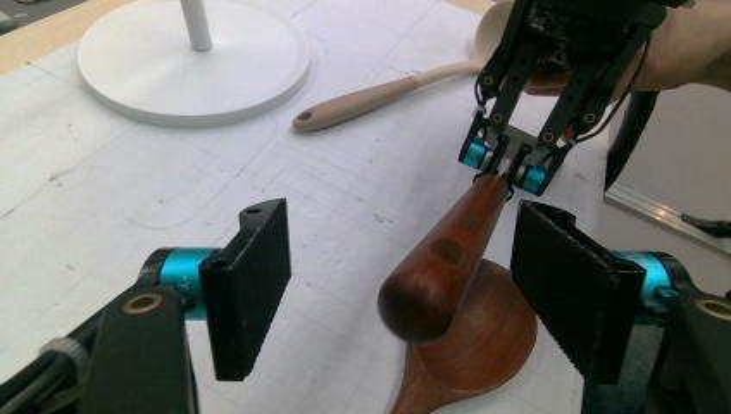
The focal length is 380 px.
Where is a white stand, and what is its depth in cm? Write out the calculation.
Pixel: (199, 80)
Opposite edges: (78, 63), (307, 63)
Size in pixels = 307 - 78 = 229 px
True size: about 19.8 cm
Depth = focal length * true size / size in pixels = 380 * 19.8 / 229 = 32.9 cm
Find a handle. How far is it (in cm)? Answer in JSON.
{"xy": [338, 109], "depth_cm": 32.7}
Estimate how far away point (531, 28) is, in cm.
19.9
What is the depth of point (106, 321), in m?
0.060
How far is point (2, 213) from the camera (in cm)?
24.4
